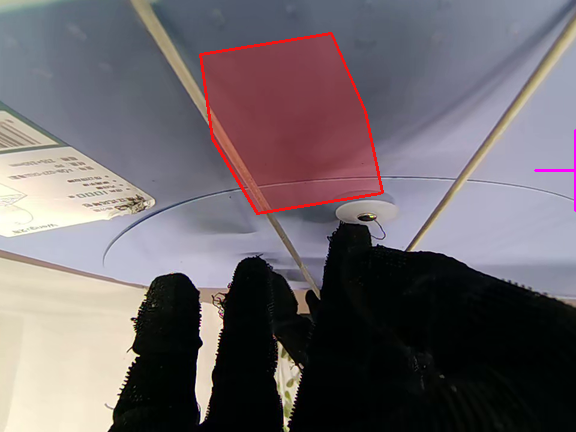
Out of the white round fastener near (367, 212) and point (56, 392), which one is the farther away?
Point (56, 392).
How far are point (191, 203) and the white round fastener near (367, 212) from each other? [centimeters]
7.1 cm.
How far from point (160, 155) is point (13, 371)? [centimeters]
36.8 cm.
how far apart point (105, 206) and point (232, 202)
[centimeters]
5.3 cm.
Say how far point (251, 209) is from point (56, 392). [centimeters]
38.1 cm.
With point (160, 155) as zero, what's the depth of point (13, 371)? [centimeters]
23.0 cm.
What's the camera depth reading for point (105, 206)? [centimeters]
13.8 cm.
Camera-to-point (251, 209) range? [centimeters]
13.7 cm.
